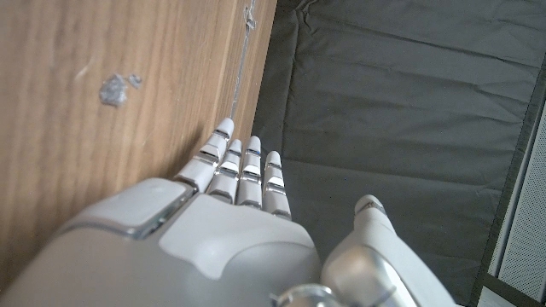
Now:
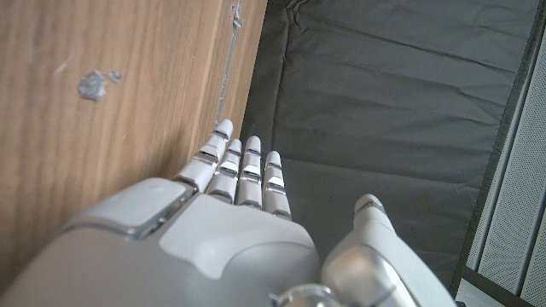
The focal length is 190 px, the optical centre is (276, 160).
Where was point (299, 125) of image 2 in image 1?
[310, 127]
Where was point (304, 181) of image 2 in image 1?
[315, 184]
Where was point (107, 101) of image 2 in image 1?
[127, 106]
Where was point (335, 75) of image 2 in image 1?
[346, 75]
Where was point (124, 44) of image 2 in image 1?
[144, 46]
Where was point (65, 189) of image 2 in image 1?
[85, 202]
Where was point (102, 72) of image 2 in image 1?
[123, 76]
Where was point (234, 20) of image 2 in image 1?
[247, 22]
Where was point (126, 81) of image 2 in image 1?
[146, 85]
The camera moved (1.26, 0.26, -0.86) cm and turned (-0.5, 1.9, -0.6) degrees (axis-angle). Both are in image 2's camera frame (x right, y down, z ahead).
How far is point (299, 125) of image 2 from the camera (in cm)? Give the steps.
In image 1: (310, 127)
Lens distortion: small
With the camera's turn undone = (310, 127) rotated by (0.5, -1.9, 0.6) degrees = (304, 126)
Disparity in x = 304 - 299 = 5 px, too small to triangulate
Depth ≈ 57.6 cm
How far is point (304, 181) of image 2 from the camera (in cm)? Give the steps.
In image 1: (315, 184)
Lens distortion: small
With the camera's turn undone = (315, 184) rotated by (0.5, -1.9, 0.6) degrees = (308, 183)
Disparity in x = 308 - 304 = 4 px, too small to triangulate
Depth ≈ 59.4 cm
